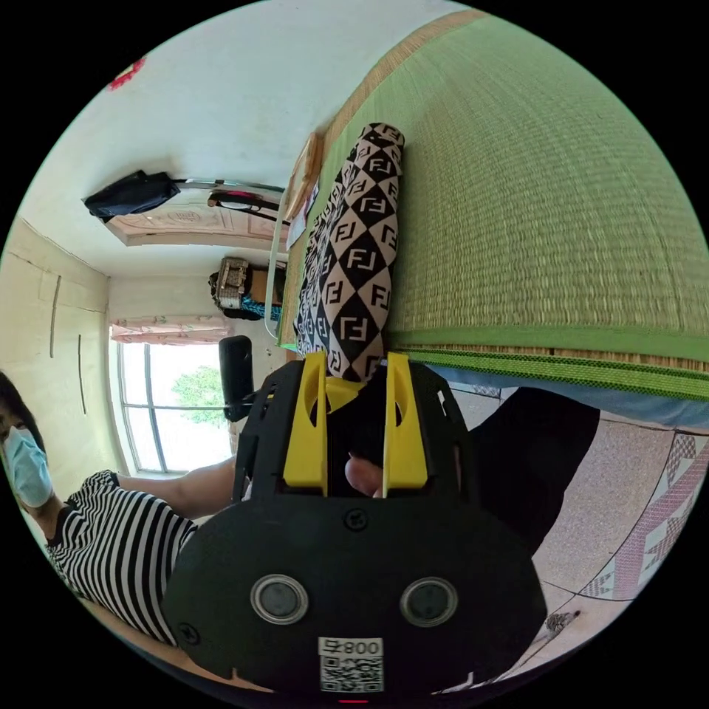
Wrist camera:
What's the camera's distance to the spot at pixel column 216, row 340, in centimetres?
280.9 centimetres
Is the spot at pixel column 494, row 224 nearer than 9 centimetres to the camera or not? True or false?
false
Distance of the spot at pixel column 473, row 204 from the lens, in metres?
0.154 metres
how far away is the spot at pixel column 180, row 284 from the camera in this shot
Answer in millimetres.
2468 millimetres
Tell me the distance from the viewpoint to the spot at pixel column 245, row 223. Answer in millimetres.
1647 millimetres
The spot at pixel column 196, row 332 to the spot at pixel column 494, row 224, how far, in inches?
146.5 inches
